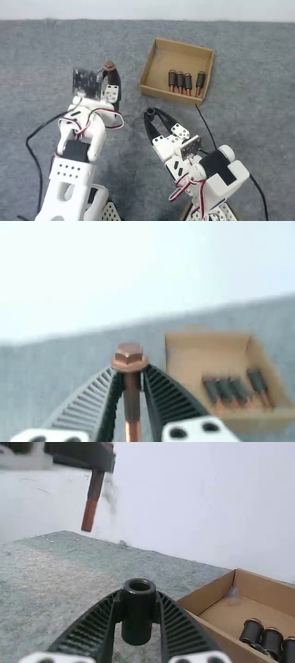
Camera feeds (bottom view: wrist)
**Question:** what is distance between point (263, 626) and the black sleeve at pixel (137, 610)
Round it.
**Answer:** 0.19 meters

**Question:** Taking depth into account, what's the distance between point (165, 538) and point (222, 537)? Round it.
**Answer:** 0.13 meters

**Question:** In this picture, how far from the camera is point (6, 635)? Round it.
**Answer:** 0.23 meters

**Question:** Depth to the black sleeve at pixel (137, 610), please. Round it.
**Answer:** 0.11 meters

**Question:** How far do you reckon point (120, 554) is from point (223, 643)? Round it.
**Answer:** 0.36 meters

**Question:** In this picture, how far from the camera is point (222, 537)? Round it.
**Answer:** 0.44 meters

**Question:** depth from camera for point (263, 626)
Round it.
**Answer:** 0.24 meters

